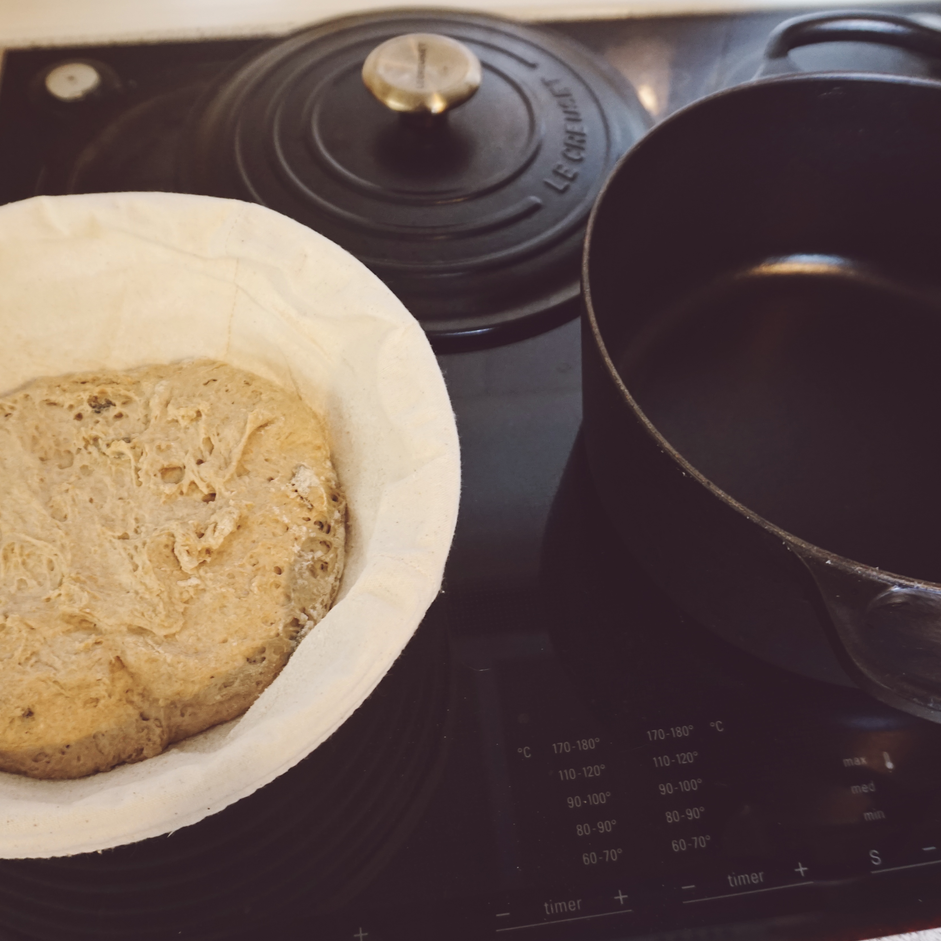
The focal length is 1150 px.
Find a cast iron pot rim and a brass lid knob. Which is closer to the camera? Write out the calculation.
Cast iron pot rim: pixel (866, 568), depth ≈ 34.3 cm
Brass lid knob: pixel (422, 73), depth ≈ 51.9 cm
Comparison: 34.3 < 51.9
Closer to the camera: cast iron pot rim
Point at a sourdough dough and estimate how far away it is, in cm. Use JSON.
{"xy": [103, 563], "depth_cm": 42.5}
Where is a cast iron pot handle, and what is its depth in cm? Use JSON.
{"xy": [934, 627], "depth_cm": 35.9}
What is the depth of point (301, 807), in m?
0.41
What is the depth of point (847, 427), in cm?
51.7
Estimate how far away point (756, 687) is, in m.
0.44
